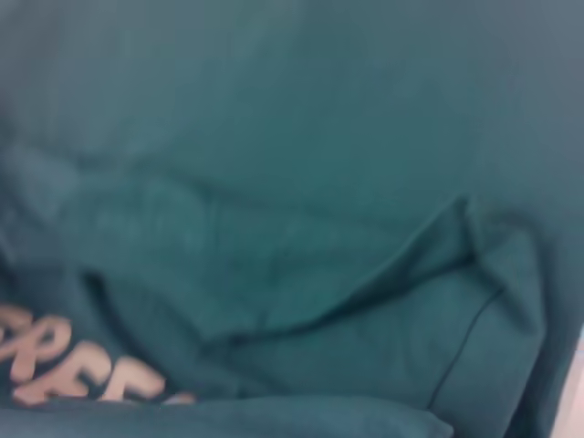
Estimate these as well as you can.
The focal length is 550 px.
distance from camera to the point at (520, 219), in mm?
approx. 277 mm

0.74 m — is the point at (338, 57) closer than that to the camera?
yep

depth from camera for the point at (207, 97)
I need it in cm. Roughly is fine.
approx. 38 cm

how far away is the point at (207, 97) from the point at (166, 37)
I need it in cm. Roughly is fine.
approx. 7 cm

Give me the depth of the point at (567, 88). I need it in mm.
approx. 288 mm

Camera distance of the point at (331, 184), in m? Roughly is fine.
approx. 0.32 m

